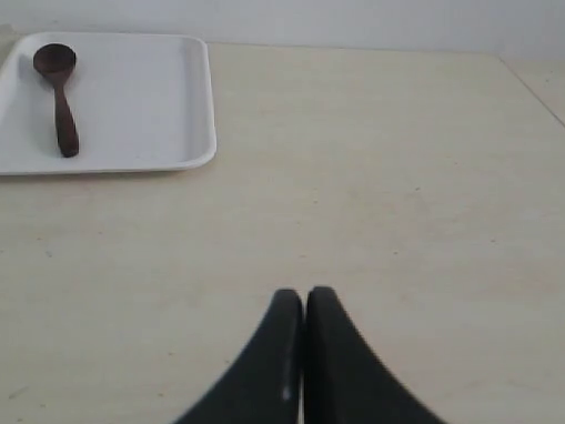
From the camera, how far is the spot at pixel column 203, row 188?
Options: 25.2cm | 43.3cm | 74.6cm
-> 43.3cm
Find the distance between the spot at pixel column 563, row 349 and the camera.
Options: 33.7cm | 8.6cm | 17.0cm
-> 33.7cm
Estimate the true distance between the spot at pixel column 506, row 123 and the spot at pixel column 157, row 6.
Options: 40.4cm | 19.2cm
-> 40.4cm
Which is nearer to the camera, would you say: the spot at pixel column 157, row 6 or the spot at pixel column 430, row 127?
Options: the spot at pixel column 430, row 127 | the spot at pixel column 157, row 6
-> the spot at pixel column 430, row 127
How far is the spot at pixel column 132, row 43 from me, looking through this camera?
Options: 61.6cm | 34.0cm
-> 61.6cm
